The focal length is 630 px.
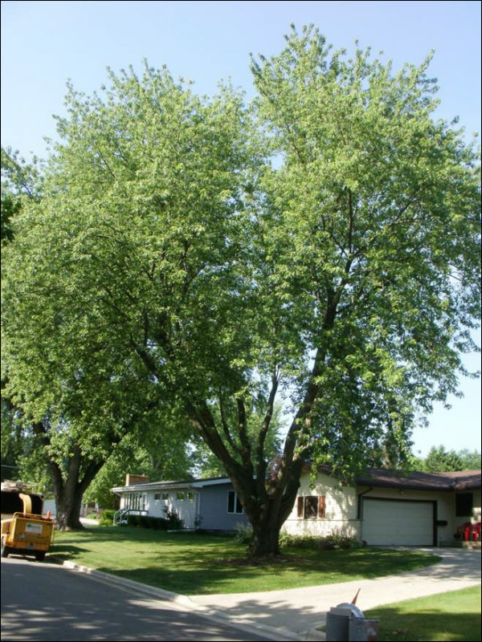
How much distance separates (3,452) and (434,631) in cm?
3934

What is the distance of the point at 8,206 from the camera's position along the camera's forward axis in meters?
13.5

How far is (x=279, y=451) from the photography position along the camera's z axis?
32.7m

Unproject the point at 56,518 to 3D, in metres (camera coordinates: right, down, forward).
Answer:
(-10.72, 11.51, 36.84)

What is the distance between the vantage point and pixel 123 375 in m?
23.3

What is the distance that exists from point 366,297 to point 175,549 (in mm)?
15522

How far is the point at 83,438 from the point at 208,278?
8.40 meters

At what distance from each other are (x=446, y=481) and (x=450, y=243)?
15421mm

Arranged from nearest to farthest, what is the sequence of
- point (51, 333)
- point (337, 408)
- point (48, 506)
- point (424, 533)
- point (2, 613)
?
point (2, 613) < point (337, 408) < point (51, 333) < point (424, 533) < point (48, 506)

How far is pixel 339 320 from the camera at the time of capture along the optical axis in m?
18.7

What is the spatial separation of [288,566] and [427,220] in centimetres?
1203

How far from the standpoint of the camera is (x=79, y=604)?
1191 centimetres

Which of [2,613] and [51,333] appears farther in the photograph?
[51,333]

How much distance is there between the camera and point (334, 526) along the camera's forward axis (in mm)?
29703

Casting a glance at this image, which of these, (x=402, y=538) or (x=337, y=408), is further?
(x=402, y=538)

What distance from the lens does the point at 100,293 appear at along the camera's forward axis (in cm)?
1984

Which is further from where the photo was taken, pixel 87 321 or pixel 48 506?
pixel 48 506

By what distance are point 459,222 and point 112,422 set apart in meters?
13.4

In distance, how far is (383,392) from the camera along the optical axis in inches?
703

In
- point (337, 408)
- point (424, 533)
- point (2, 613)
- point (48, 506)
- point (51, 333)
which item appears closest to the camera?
point (2, 613)

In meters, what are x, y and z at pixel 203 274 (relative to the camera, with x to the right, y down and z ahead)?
(-1.22, -1.54, 20.77)

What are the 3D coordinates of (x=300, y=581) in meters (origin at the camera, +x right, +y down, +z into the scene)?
(1.62, 7.07, 17.20)

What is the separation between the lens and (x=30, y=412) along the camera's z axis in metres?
29.9
